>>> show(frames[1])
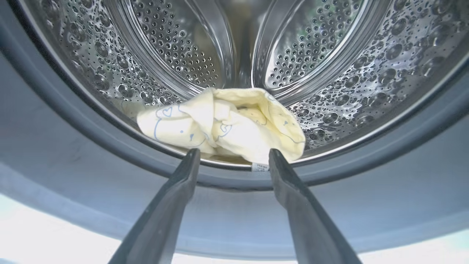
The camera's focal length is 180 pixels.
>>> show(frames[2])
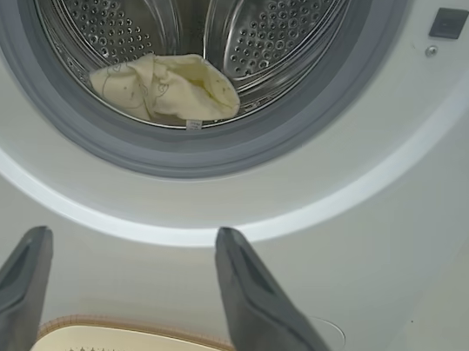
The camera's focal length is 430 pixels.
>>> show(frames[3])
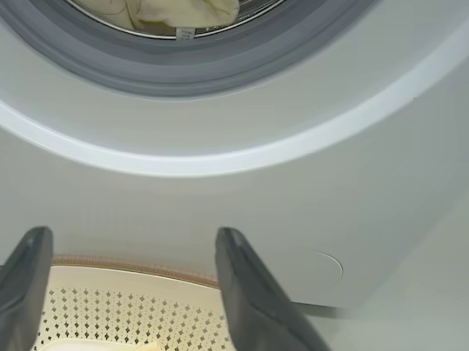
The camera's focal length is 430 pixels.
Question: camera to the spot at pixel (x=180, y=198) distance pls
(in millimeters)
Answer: 430 mm

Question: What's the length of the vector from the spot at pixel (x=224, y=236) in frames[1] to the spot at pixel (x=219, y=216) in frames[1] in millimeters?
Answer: 16 mm

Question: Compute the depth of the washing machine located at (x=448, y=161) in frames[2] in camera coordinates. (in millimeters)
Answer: 410 mm

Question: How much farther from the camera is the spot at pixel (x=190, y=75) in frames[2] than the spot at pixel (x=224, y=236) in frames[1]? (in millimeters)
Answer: 360 mm

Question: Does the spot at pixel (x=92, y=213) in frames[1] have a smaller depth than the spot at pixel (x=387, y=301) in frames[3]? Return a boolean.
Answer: True

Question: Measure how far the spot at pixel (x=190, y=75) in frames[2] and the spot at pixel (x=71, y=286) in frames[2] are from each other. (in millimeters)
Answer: 291 mm

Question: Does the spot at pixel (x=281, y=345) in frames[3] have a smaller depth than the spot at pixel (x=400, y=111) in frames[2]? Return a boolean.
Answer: True

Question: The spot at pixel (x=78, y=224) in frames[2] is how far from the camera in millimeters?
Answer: 439 mm

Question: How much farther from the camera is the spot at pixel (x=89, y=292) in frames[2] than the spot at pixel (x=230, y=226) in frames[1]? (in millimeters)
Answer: 365 mm

